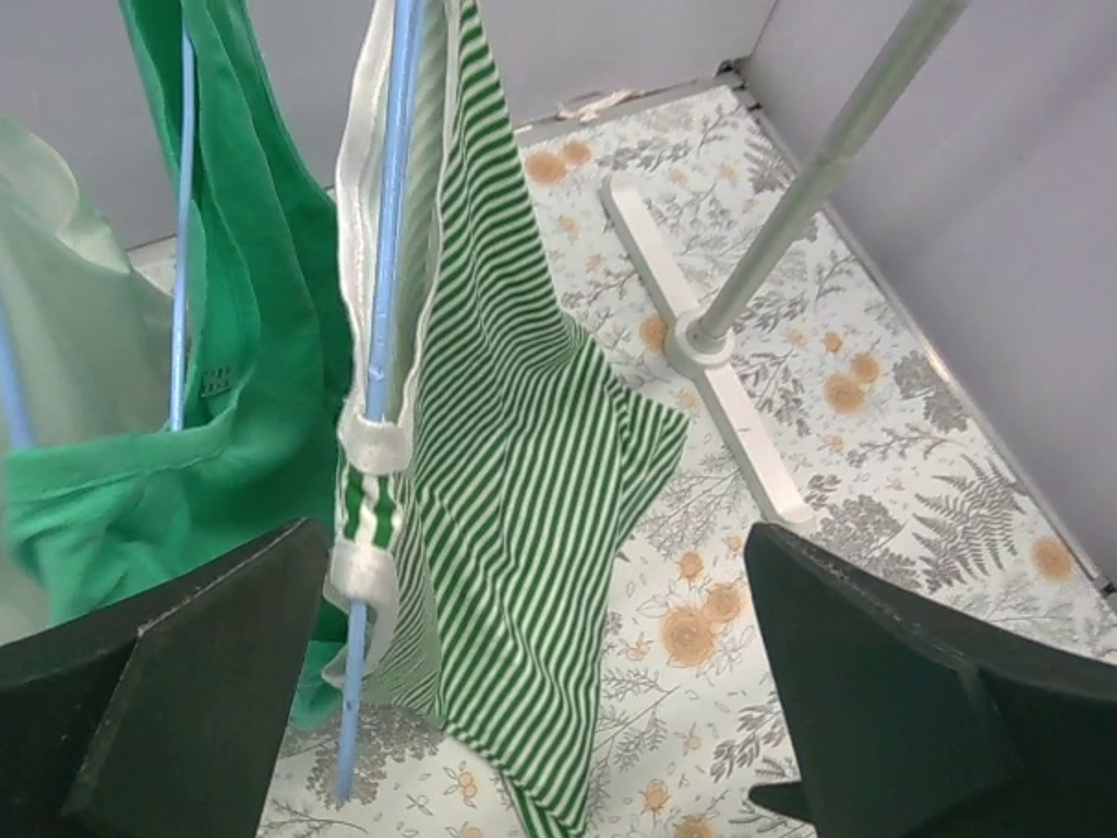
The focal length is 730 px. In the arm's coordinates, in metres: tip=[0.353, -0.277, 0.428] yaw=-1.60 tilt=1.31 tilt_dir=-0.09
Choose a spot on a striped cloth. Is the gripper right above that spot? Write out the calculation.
Striped cloth: pixel (541, 460)
Spot straight below the gripper: (413, 705)
Offset right in the picture ~ 0.080 m
Offset up in the picture ~ 0.174 m
Picture right, in the arm's axes = (cos(yaw), sin(yaw)) = (cos(-1.60), sin(-1.60)) = (-0.029, -1.000)
Picture up, in the arm's axes = (-sin(yaw), cos(yaw)) = (1.000, -0.029)
Move = offset right * picture right + offset up * picture up = 0.080 * (-0.029, -1.000) + 0.174 * (1.000, -0.029) = (0.172, -0.085) m
New position = tip + move = (0.353, -0.277) + (0.172, -0.085) = (0.525, -0.362) m
Length of the move = sqrt(0.172**2 + (-0.085)**2) = 0.192 m
Lined up (within 0.02 m)? 0.192 >= 0.02, so no
